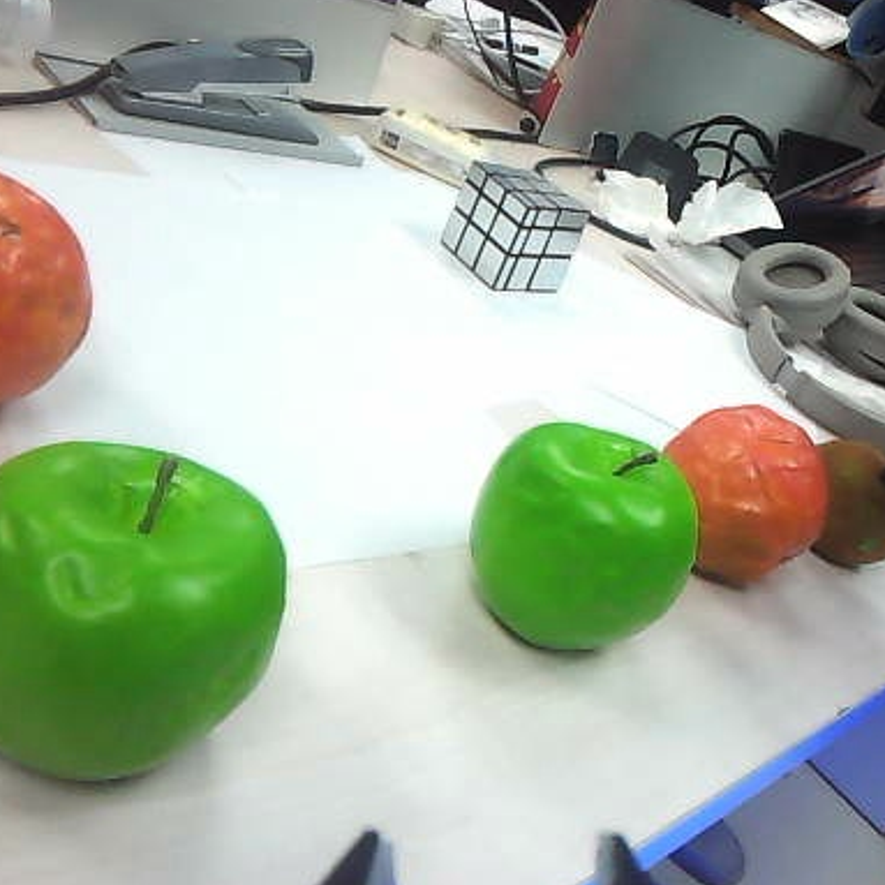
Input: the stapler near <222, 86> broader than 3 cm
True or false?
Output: True
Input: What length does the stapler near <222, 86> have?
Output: Roughly 10.9 cm
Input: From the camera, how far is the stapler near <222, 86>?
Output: Roughly 63.9 cm
